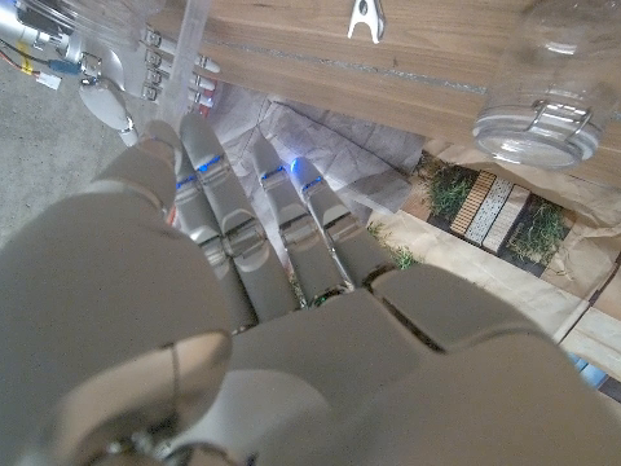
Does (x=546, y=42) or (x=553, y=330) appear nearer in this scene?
(x=546, y=42)

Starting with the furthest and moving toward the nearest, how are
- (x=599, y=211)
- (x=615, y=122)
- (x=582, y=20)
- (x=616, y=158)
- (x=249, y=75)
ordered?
(x=249, y=75)
(x=599, y=211)
(x=616, y=158)
(x=615, y=122)
(x=582, y=20)

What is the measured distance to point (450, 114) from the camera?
1.585 feet

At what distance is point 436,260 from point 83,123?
3.083 feet

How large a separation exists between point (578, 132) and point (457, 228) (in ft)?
1.40

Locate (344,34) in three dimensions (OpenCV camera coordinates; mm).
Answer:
(38, -216, 355)

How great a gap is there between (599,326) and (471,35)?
51.3 cm

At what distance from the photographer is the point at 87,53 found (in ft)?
1.01

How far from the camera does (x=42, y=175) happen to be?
2.238 feet

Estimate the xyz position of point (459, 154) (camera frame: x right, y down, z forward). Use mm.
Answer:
(295, -144, 623)

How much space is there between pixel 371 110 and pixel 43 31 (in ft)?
1.67

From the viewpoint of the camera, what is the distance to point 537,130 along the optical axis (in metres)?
0.21

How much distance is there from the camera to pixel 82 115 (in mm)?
722

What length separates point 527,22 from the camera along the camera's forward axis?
0.795 feet

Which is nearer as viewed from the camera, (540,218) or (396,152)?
(540,218)

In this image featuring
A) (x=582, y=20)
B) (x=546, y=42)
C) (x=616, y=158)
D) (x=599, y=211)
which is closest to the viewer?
(x=582, y=20)

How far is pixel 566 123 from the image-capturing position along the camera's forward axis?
0.676 feet

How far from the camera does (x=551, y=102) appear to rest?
0.20 m

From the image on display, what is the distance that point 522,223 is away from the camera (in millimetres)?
582

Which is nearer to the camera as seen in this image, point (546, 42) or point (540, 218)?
point (546, 42)

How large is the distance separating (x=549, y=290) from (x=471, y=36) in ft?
1.53

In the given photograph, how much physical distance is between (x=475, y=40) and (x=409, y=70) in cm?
10.4

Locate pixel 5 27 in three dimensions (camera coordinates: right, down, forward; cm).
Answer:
(-28.8, -17.8, 24.6)
